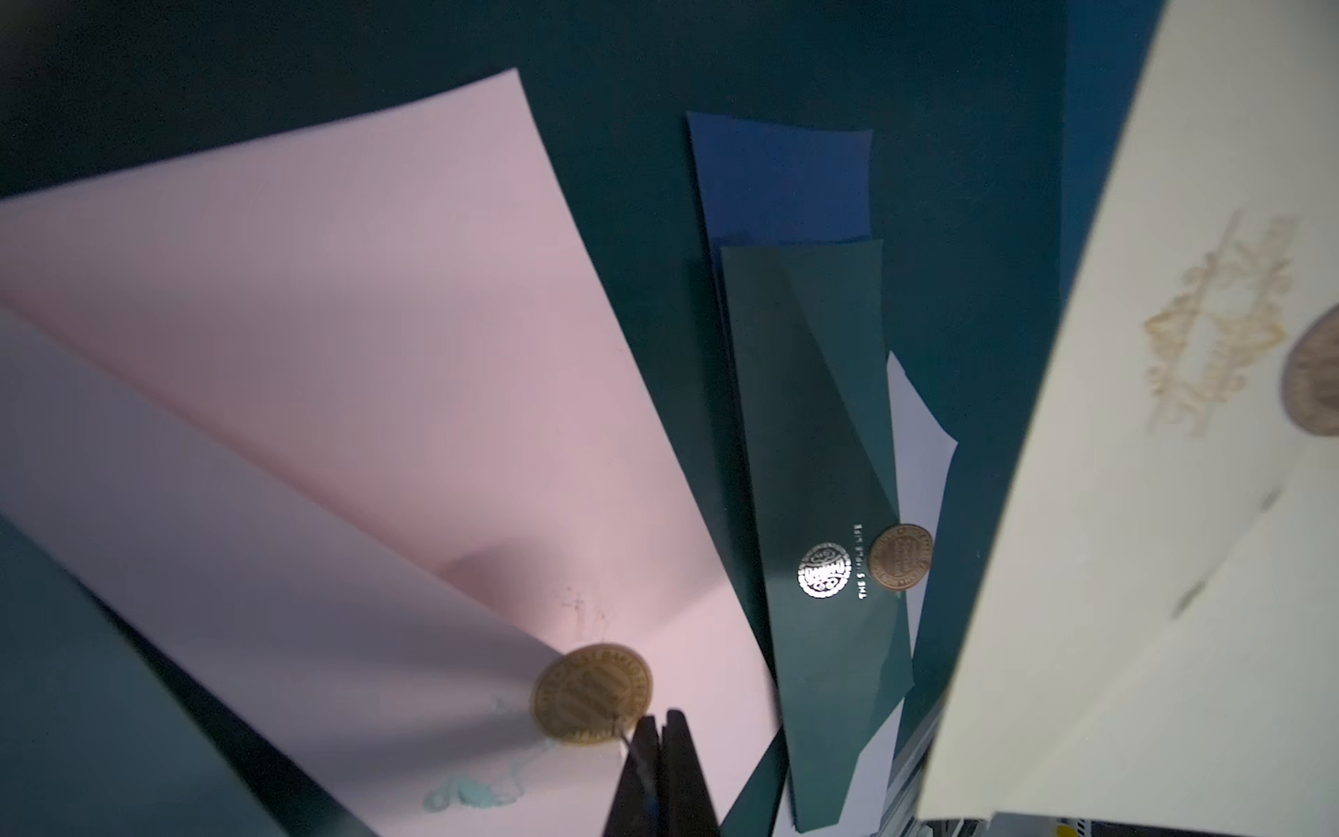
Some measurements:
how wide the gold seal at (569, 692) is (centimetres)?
2.8
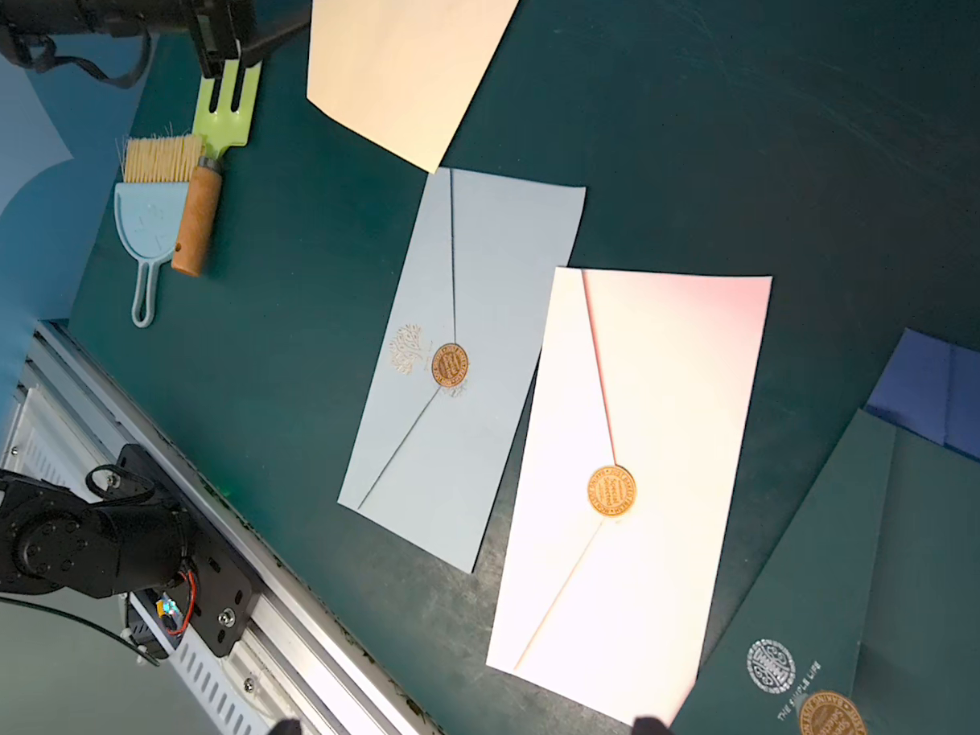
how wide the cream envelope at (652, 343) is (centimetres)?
10.9
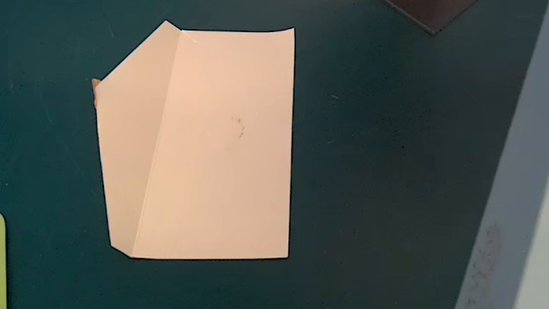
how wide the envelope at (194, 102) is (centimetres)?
14.1
